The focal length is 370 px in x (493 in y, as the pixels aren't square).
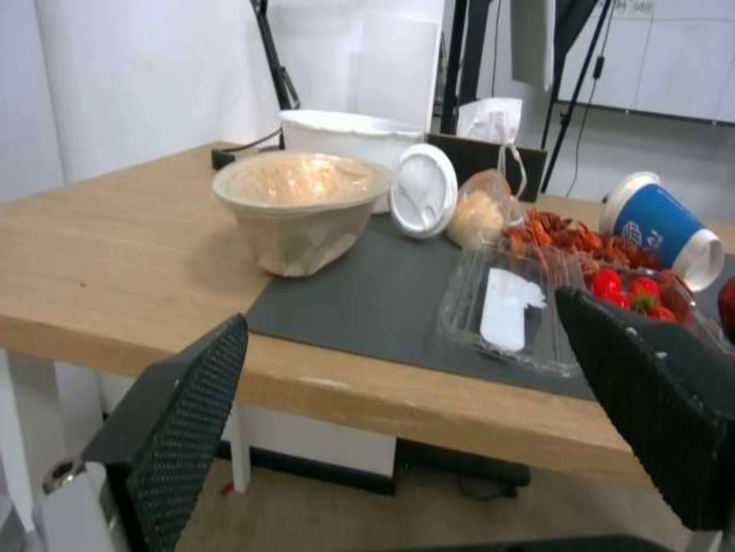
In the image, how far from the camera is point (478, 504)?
3.601 ft

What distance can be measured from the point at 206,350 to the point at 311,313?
8.04 inches

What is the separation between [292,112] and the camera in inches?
22.84

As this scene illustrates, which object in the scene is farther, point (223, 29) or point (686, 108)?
point (686, 108)

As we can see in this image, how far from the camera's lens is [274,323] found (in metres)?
0.275

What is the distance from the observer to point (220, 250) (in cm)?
37.4

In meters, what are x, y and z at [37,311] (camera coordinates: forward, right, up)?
(0.255, -0.231, -0.013)

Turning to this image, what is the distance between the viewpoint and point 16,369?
36.3 cm

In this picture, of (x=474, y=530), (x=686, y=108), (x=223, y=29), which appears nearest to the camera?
(x=223, y=29)

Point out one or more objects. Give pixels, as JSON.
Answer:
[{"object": "paper bowl", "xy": [302, 202]}]

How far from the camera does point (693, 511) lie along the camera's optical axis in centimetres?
7.2

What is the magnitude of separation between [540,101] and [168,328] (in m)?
2.719

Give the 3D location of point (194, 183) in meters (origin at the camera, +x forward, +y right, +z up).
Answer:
(0.556, -0.263, 0.114)

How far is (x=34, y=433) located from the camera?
397 millimetres

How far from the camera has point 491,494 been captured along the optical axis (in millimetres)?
1133

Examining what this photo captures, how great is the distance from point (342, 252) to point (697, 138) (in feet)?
10.838

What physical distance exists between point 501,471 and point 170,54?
119.0 centimetres

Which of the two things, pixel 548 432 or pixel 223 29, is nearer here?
pixel 548 432
